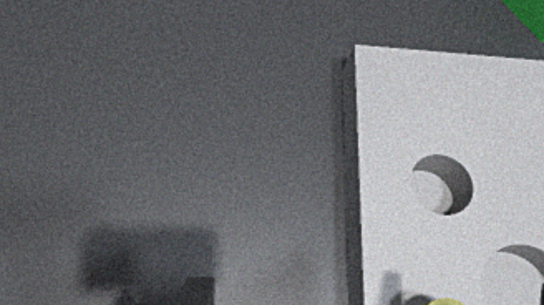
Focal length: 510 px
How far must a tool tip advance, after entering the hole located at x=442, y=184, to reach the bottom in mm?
26 millimetres

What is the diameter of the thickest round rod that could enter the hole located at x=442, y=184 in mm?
36 millimetres

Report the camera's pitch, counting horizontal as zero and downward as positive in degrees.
66 degrees

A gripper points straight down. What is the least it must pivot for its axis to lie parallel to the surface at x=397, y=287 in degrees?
90 degrees

